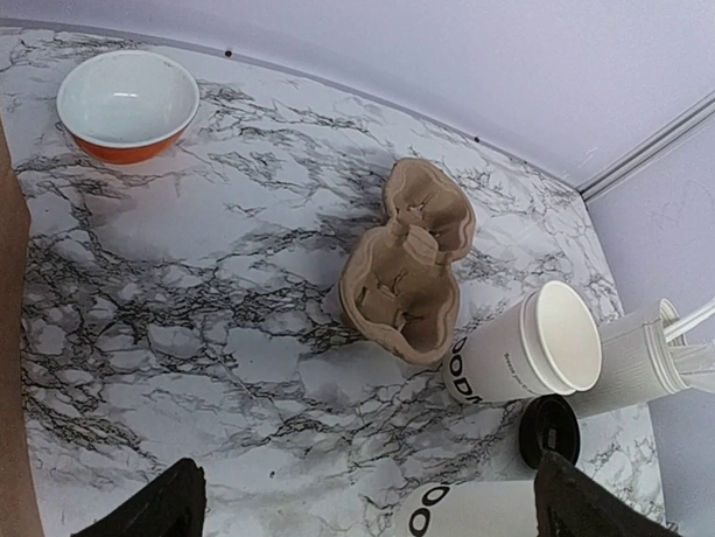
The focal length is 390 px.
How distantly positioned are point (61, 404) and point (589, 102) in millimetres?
778

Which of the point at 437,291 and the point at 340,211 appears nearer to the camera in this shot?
the point at 437,291

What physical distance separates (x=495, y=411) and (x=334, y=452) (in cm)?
18.0

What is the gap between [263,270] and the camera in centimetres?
31.0

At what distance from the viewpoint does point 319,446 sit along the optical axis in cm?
26.8

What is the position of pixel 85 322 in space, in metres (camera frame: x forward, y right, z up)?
(0.225, -0.187, -0.036)

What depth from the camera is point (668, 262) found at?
60.0 cm

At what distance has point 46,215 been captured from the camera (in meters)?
0.24

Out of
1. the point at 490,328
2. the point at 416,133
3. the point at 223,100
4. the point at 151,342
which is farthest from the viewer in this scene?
the point at 416,133

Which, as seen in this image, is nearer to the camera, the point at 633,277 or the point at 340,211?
the point at 340,211

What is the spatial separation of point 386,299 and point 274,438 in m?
0.16

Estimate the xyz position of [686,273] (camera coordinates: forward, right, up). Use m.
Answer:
(0.564, 0.620, -0.005)

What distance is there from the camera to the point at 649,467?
0.47 metres

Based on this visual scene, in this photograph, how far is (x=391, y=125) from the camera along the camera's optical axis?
0.49 m

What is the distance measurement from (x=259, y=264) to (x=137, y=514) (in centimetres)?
25.7

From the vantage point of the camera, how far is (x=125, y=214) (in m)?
0.27

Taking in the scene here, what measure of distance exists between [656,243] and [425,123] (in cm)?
52.9

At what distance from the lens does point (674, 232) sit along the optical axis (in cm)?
59.3

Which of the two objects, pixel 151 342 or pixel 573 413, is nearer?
pixel 151 342

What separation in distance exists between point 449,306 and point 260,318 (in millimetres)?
157

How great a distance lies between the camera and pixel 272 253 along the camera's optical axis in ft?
1.05

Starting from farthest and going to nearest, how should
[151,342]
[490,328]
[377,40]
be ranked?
[377,40], [490,328], [151,342]

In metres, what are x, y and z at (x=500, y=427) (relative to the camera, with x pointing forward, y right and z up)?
(0.355, 0.144, -0.159)
